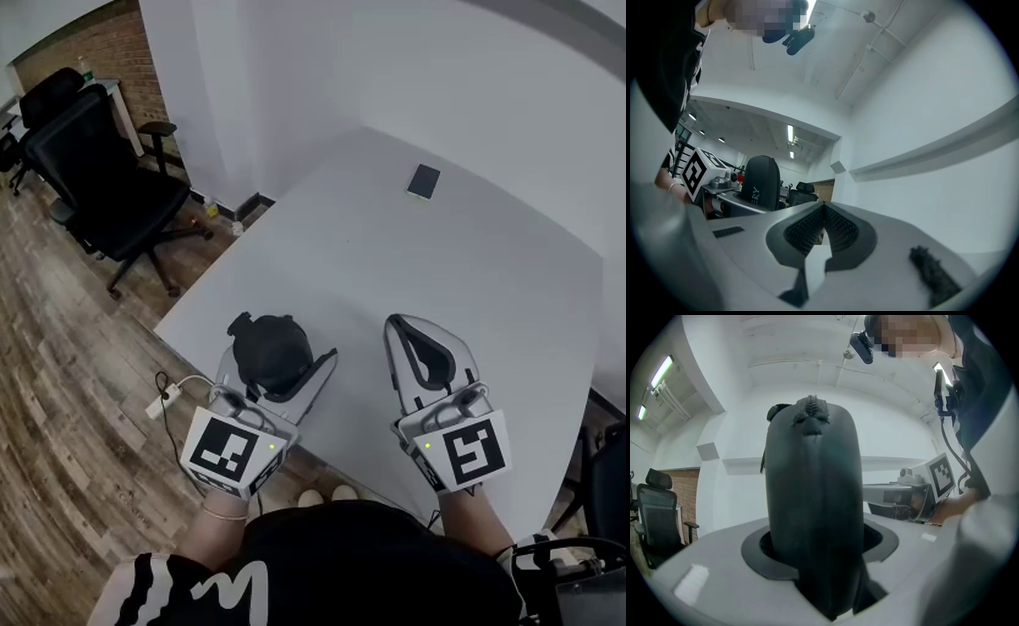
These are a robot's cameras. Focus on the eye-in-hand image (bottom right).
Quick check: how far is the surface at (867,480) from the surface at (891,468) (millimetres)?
544mm
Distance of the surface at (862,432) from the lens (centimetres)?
125.7cm
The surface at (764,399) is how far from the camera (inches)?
46.2in
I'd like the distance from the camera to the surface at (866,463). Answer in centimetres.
122.6cm
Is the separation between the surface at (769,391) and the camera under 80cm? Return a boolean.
False
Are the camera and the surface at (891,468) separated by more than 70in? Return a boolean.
False
